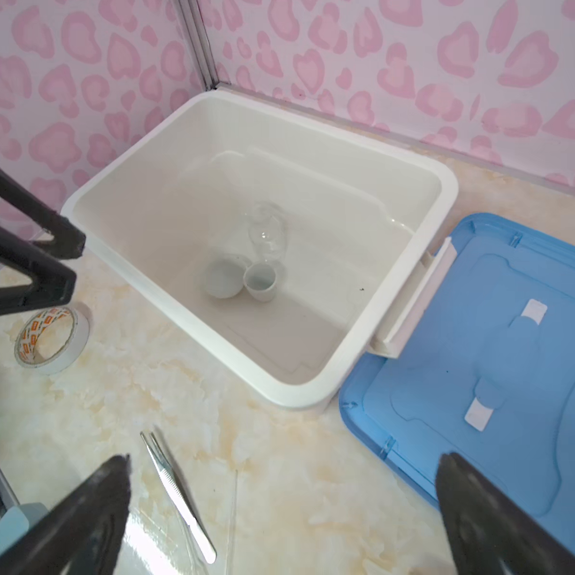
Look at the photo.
Prompt: Which side of the blue lid would you tap to send it toward the middle of the picture, right or left?
Response: right

Prompt: If the centre marker had to be moved to sit on the blue lid, should the marker go left or right?
Response: right

